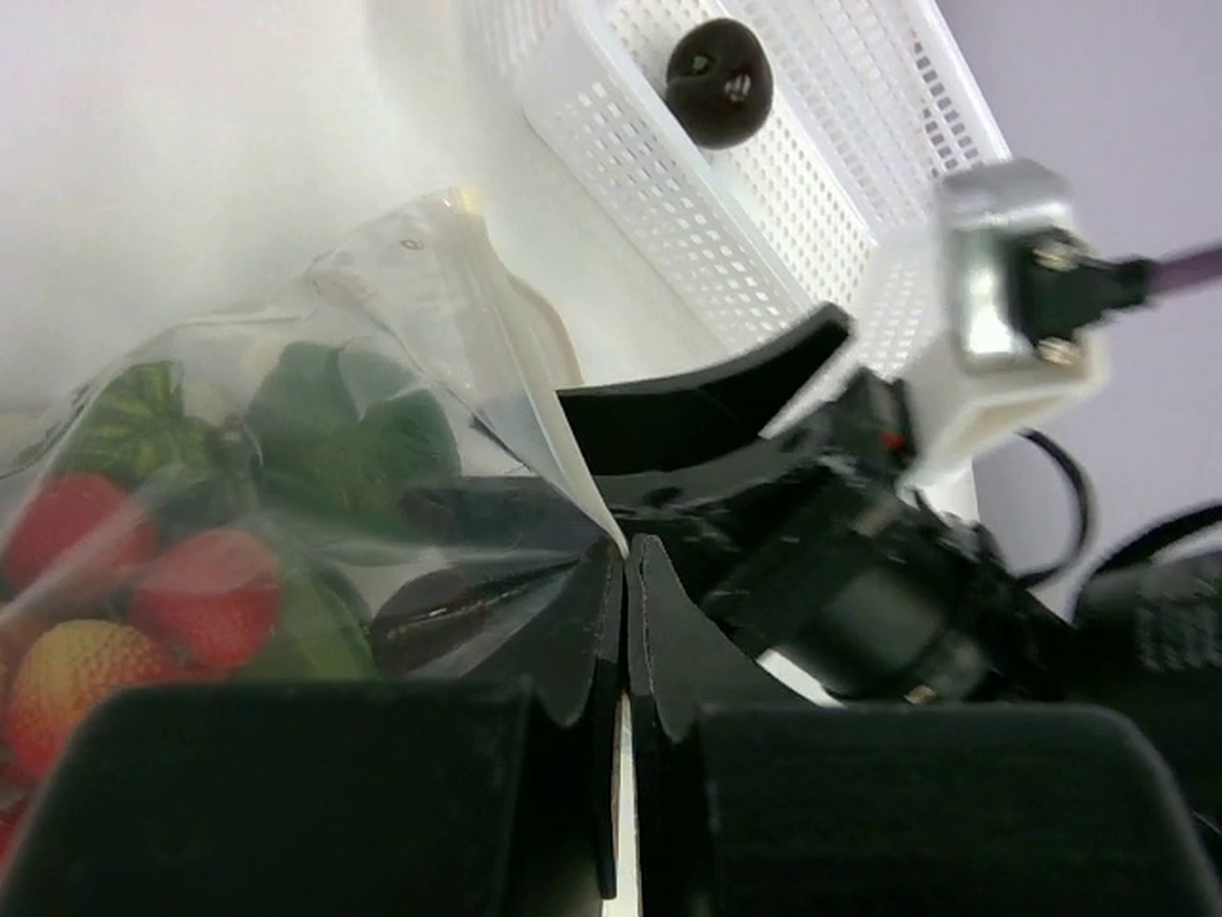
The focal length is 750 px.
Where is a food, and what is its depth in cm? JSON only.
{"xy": [718, 71], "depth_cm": 40.3}
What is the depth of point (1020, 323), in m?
0.155
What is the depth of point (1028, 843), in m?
0.030
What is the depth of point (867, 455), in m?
0.165
